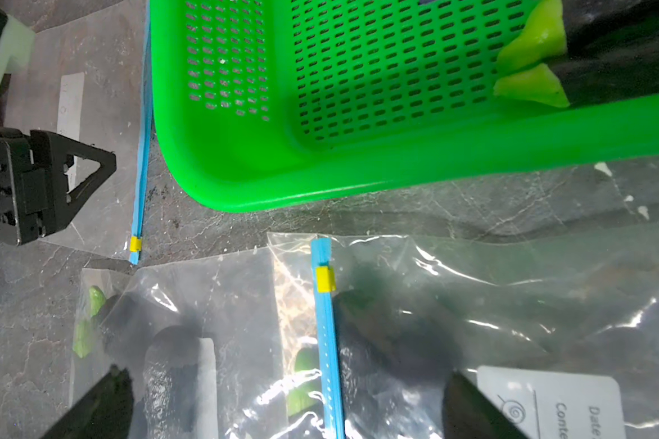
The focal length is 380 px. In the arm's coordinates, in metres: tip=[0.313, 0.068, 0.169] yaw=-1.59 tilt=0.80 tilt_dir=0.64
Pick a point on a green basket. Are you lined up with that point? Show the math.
Green basket: at (323, 86)
Where the gripper would land if it went straight down: (429, 301)
Offset right in the picture ≈ -0.068 m
Offset up in the picture ≈ 0.136 m
Picture right, in the arm's axes = (cos(yaw), sin(yaw)) = (cos(-1.59), sin(-1.59)) = (-0.019, -1.000)
Picture up, in the arm's axes = (-sin(yaw), cos(yaw)) = (1.000, -0.019)
Move = offset right · picture right + offset up · picture up = -0.068 · (-0.019, -1.000) + 0.136 · (1.000, -0.019) = (0.137, 0.065) m
Target = tip + move = (0.313, 0.068) + (0.137, 0.065) = (0.450, 0.133) m
Distance to move = √(0.137² + 0.065²) = 0.152 m
Lined up (within 0.02 m)? 0.152 ≥ 0.02, so no
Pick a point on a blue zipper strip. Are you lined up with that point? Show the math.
Blue zipper strip: at (323, 245)
Where the gripper would land if it went straight down: (429, 301)
Offset right in the picture ≈ -0.054 m
Offset up in the picture ≈ 0.030 m
Picture right, in the arm's axes = (cos(yaw), sin(yaw)) = (cos(-1.59), sin(-1.59)) = (-0.019, -1.000)
Picture up, in the arm's axes = (-sin(yaw), cos(yaw)) = (1.000, -0.019)
Move = offset right · picture right + offset up · picture up = -0.054 · (-0.019, -1.000) + 0.030 · (1.000, -0.019) = (0.031, 0.053) m
Target = tip + move = (0.313, 0.068) + (0.031, 0.053) = (0.344, 0.121) m
Distance to move = √(0.031² + 0.053²) = 0.061 m
Lined up (within 0.02 m)? 0.061 ≥ 0.02, so no
